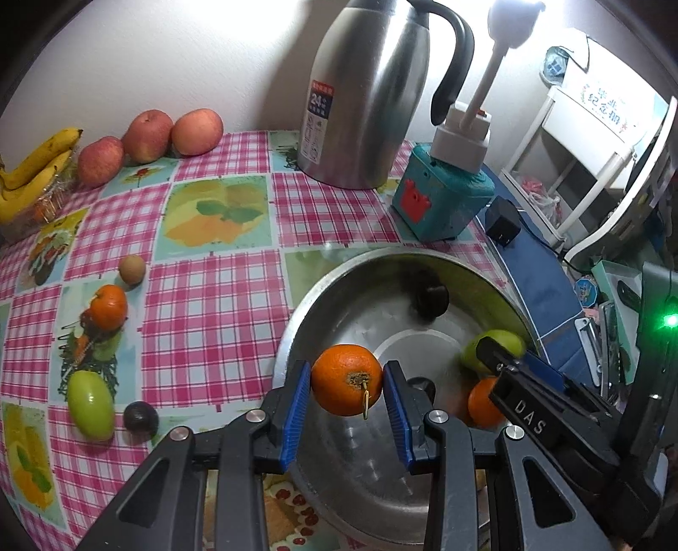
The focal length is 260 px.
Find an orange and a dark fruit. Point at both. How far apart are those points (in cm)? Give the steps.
Orange: pixel (342, 368), depth: about 11.0 cm
Dark fruit: pixel (140, 418), depth: about 11.3 cm
Difference across the image: about 13.5 cm
Depth difference = 11.3 - 11.0 = 0.3 cm
Straight-line distance = sqrt(difference across the image^2 + depth difference^2) = sqrt(13.5^2 + 0.3^2) = 13.5 cm
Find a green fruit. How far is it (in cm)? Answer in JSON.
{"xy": [507, 339], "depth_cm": 17.7}
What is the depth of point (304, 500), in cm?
13.0
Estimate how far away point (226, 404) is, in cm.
15.1
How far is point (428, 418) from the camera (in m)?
0.072
